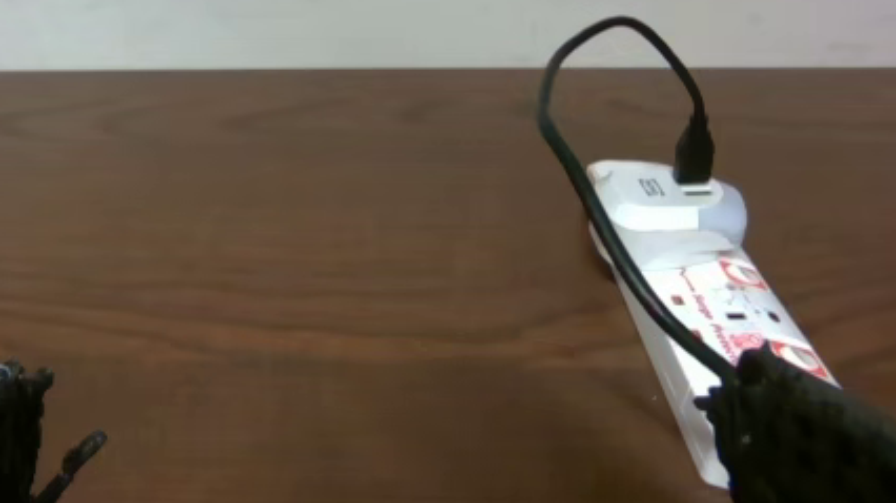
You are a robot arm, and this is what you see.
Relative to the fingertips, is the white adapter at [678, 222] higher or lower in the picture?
higher
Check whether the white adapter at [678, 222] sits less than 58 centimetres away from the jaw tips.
yes
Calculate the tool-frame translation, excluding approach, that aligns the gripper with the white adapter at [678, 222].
15.0 centimetres right, then 8.7 centimetres down
